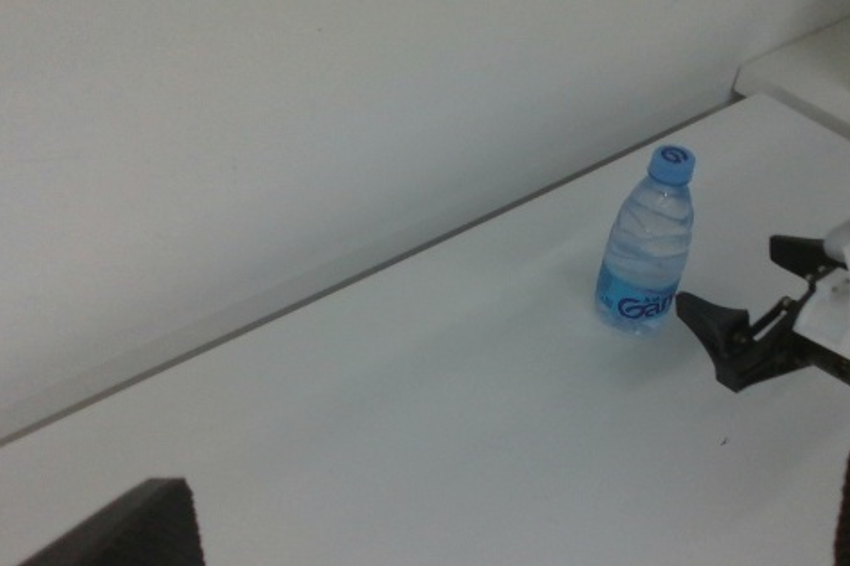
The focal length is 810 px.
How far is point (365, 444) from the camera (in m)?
0.61
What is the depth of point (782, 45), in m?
1.03
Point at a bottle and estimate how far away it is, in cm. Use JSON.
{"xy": [647, 248], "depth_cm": 61.9}
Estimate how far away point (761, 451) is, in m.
0.61
